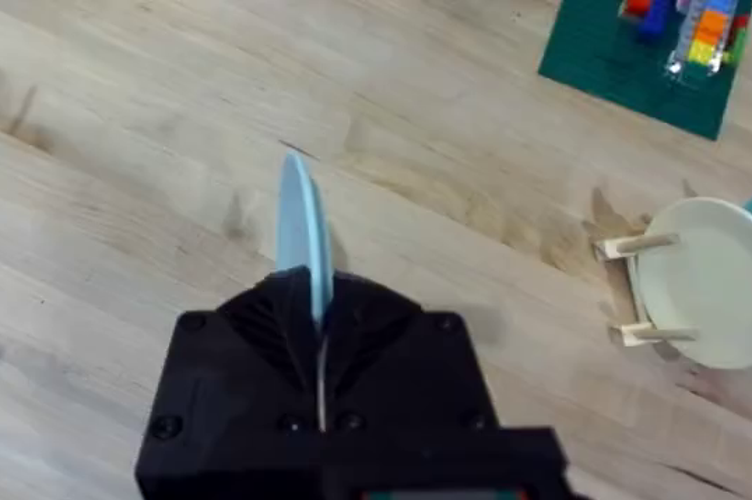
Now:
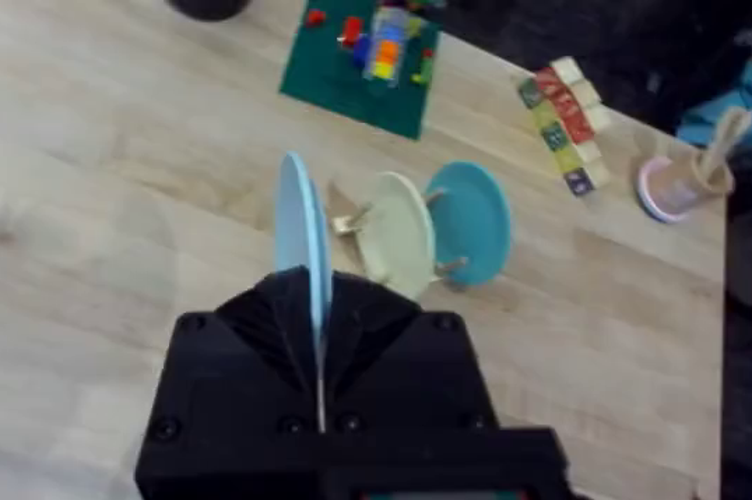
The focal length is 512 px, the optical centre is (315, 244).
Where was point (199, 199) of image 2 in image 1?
[438, 203]
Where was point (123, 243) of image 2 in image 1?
[354, 249]
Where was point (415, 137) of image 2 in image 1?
[713, 136]
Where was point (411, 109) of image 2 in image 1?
[714, 99]
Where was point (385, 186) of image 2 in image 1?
[701, 214]
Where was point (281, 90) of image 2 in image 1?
[540, 71]
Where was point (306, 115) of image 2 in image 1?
[570, 103]
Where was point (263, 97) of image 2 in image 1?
[517, 79]
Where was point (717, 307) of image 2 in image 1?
out of view
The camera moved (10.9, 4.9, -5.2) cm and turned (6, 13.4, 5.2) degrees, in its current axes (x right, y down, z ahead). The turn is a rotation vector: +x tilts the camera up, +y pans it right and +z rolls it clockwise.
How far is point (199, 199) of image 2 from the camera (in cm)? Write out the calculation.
Match in image 1: (438, 203)
Lens distortion: small
With the camera's turn undone = (438, 203) rotated by (-6, -13.4, -5.2) degrees = (314, 252)
Parallax in x = 314 - 199 = 115 px
Pixels from centre = 314 - 315 = -1 px
Depth = (focal length · move right - pixels from centre · move ahead) / parallax = (512 · 10.9 - (-1) · (-5.2)) / 115 = (5580.8 - 5.2) / 115 = 5575.6 / 115 = 48.5 cm
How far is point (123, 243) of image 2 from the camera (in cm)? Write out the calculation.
Match in image 1: (354, 249)
Lens distortion: small
With the camera's turn undone = (354, 249) rotated by (-6, -13.4, -5.2) degrees = (236, 305)
Parallax in x = 236 - 123 = 113 px
Pixels from centre = 236 - 315 = -79 px
Depth = (focal length · move right - pixels from centre · move ahead) / parallax = (512 · 10.9 - (-79) · (-5.2)) / 113 = (5580.8 - 410.8) / 113 = 5170 / 113 = 45.8 cm
